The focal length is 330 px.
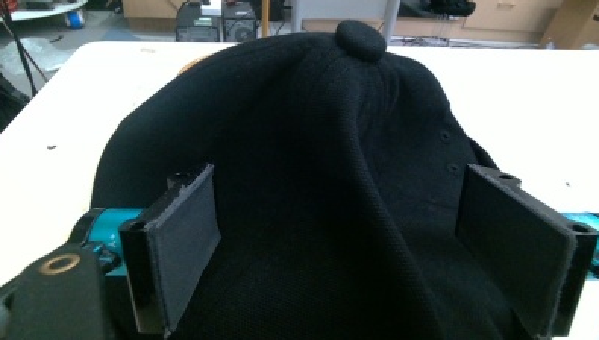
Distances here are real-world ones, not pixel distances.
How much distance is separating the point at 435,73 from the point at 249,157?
1.032 ft

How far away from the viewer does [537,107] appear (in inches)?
12.47

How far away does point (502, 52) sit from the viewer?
0.446 metres

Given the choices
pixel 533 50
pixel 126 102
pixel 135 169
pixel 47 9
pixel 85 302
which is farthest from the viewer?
pixel 47 9

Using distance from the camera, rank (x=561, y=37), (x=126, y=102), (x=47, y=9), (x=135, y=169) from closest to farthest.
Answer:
(x=135, y=169), (x=126, y=102), (x=47, y=9), (x=561, y=37)

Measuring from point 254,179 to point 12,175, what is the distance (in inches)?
7.80

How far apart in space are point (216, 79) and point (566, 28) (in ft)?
10.664

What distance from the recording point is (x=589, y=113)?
31.5 centimetres

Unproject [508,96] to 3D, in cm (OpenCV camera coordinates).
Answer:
(21.5, -7.6, 33.1)

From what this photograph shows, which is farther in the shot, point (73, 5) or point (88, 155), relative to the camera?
point (73, 5)

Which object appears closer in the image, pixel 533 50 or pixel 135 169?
pixel 135 169

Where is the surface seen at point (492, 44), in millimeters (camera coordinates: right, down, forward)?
(1596, -1037, 2667)

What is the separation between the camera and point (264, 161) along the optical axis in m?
0.123

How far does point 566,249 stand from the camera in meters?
0.063

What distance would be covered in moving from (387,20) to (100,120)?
6.322 feet

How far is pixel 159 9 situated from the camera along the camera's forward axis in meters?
2.171

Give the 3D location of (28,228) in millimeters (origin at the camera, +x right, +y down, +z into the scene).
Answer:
(-152, 33, 186)

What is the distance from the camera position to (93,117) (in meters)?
0.280

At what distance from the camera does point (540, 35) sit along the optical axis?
2.737 metres

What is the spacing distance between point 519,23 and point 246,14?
2408 mm

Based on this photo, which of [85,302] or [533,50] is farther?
[533,50]

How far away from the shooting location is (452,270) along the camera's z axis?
0.114 meters

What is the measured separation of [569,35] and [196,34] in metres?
2.703
